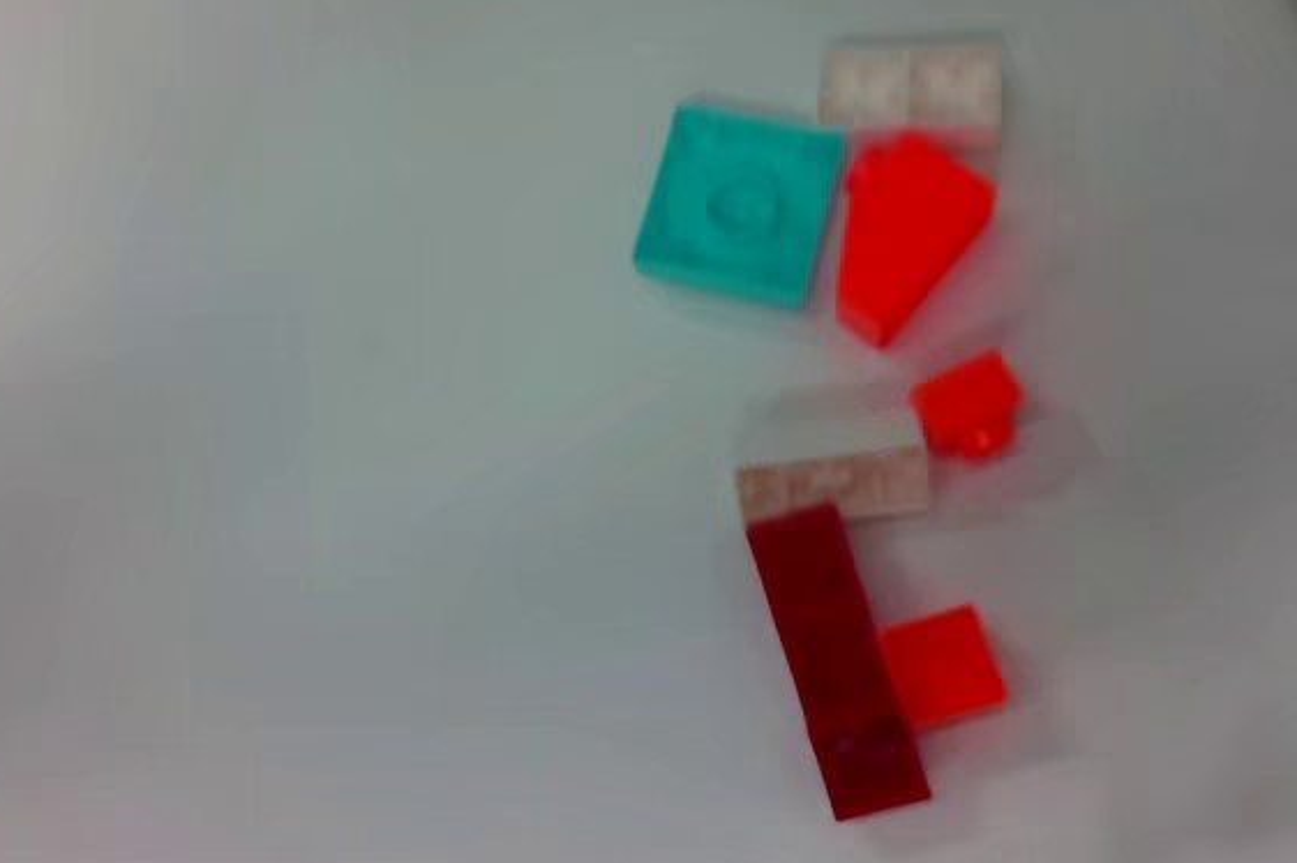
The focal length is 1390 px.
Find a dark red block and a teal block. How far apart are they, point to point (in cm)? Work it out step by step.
Dark red block: at (836, 658), depth ≈ 22.0 cm
Teal block: at (741, 206), depth ≈ 24.7 cm
Gap across the image ≈ 7.5 cm
Depth gap = 24.7 - 22.0 = 2.7 cm
Distance = sqrt(gap across the image^2 + depth gap^2) = sqrt(7.5^2 + 2.7^2) = 8.0 cm
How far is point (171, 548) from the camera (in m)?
0.26
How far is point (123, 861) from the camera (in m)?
0.24
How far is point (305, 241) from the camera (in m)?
0.27
